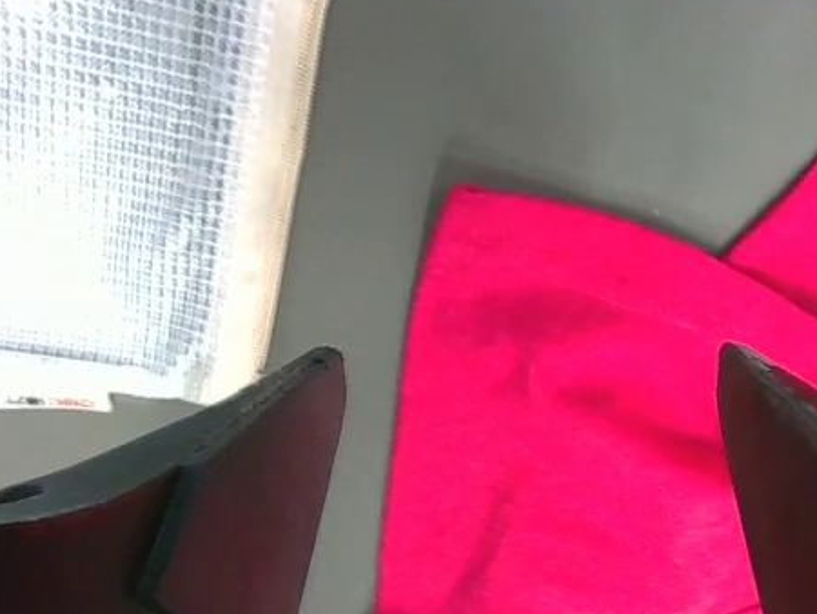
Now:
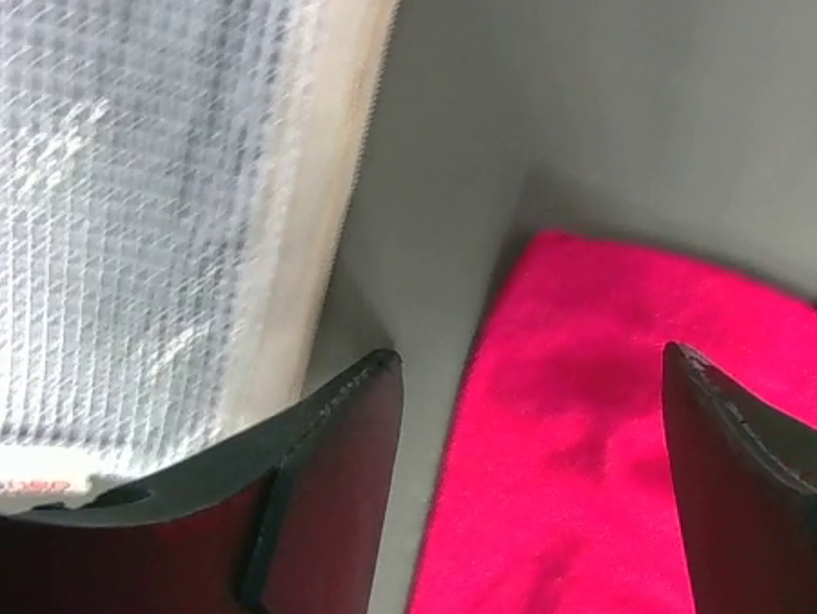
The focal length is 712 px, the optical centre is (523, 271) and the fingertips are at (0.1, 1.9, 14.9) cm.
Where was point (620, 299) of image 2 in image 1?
[536, 246]
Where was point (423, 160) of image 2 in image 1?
[358, 130]
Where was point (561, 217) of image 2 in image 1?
[476, 172]
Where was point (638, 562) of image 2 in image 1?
[575, 488]
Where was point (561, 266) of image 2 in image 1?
[481, 216]
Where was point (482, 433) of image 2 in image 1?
[430, 367]
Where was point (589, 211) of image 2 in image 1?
[499, 169]
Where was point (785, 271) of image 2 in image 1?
[682, 222]
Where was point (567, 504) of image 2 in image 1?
[509, 433]
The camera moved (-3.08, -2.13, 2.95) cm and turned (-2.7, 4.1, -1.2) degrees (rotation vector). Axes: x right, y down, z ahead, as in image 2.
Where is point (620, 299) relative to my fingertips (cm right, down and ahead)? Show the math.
Same point in image 1: (536, 246)
Lens distortion: small
Without the rotation = (536, 246) rotated by (2.7, -4.1, 1.2) degrees = (486, 212)
Disparity in x = 486 - 620 = -134 px
Pixels from centre = 486 - 523 = -37 px
Depth = (focal length · move right - pixels from centre · move ahead) / disparity = (712 · (-3.08) - (-37) · 2.95) / (-134) = (-2192.96 - (-109.15)) / (-134) = -2083.81 / (-134) = 15.6 cm
Right of the camera = (x - centre x) · depth / focal length = (620 - 523) · 15.6 / 712 = 2.1 cm
Down from the camera = (y - centre y) · depth / focal length = (299 - 271) · 15.6 / 712 = 0.6 cm
Offset = (right, down, depth) - fingertips = (2.1, 0.6, 15.6) - (0.1, 1.9, 14.9) = (2.0, -1.3, 0.7) cm
Between the fingers? maybe
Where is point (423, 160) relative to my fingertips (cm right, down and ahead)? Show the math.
Same point in image 1: (358, 130)
Lens distortion: small
Without the rotation = (358, 130) rotated by (2.7, -4.1, 1.2) degrees = (305, 88)
Disparity in x = 305 - 423 = -118 px
Pixels from centre = 305 - 523 = -218 px
Depth = (focal length · move right - pixels from centre · move ahead) / disparity = (712 · (-3.08) - (-218) · 2.95) / (-118) = (-2192.96 - (-643.1)) / (-118) = -1549.86 / (-118) = 13.1 cm
Right of the camera = (x - centre x) · depth / focal length = (423 - 523) · 13.1 / 712 = -1.8 cm
Down from the camera = (y - centre y) · depth / focal length = (160 - 271) · 13.1 / 712 = -2.0 cm
Offset = (right, down, depth) - fingertips = (-1.8, -2.0, 13.1) - (0.1, 1.9, 14.9) = (-1.9, -3.9, -1.8) cm
Between the fingers? no
